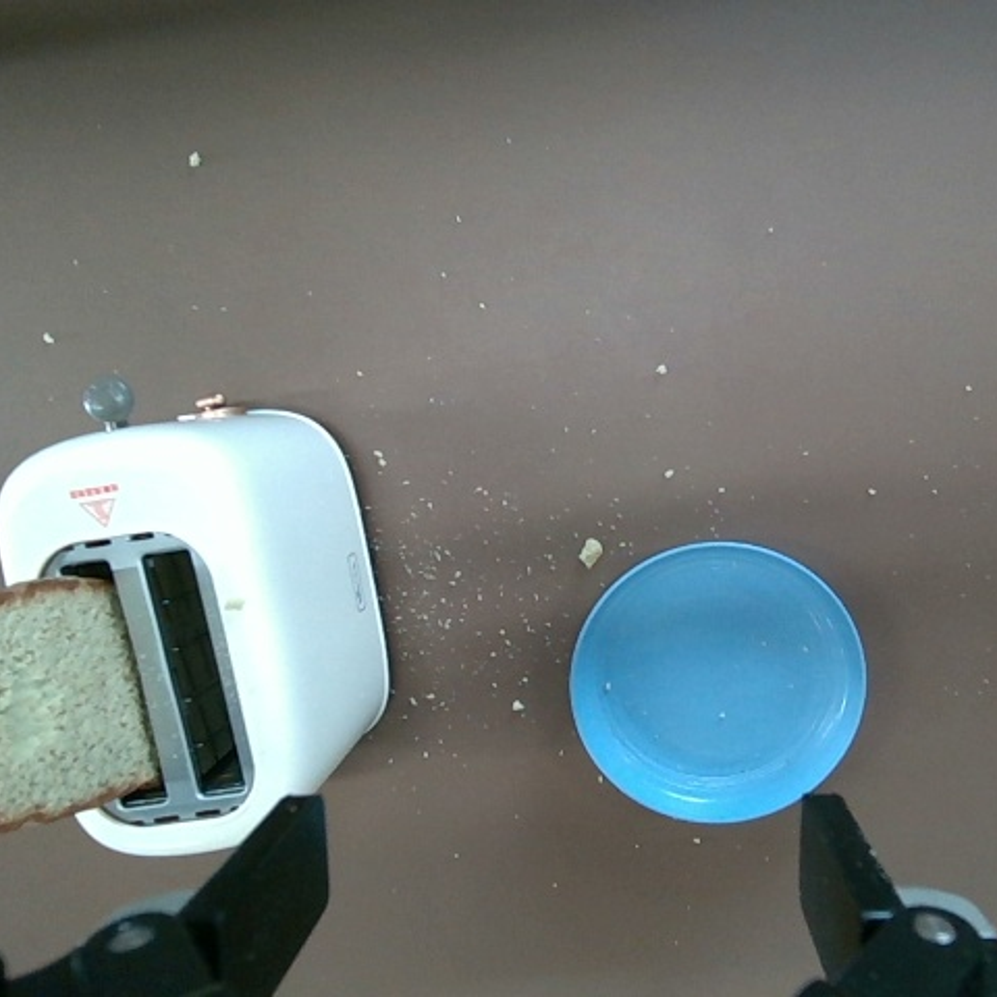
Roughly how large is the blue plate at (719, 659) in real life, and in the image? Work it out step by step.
Physical size ≈ 19.7 cm
Opposite edges: (572, 682), (865, 682)
Apparent size = 865 − 572 = 293 px
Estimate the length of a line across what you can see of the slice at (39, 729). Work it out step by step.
Physical size ≈ 10.4 cm
Opposite edges: (9, 588), (58, 818)
Apparent size = √((58 − 9)² + (818 − 588)²) = 235 px
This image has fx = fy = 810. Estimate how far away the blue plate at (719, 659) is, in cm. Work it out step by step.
Distance from the camera = focal length × physical size / apparent size = 810 × 19.7 / 293 = 54.5 cm
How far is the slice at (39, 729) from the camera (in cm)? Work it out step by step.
Distance from the camera = focal length × physical size / apparent size = 810 × 10.4 / 235 = 35.8 cm
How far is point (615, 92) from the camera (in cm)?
50.6
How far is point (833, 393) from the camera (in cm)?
53.3
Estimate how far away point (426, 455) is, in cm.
54.3
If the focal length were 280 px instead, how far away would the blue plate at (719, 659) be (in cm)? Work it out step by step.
Distance from the camera = focal length × physical size / apparent size = 280 × 19.7 / 293 = 18.8 cm
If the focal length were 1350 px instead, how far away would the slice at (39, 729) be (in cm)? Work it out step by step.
Distance from the camera = focal length × physical size / apparent size = 1350 × 10.4 / 235 = 59.7 cm
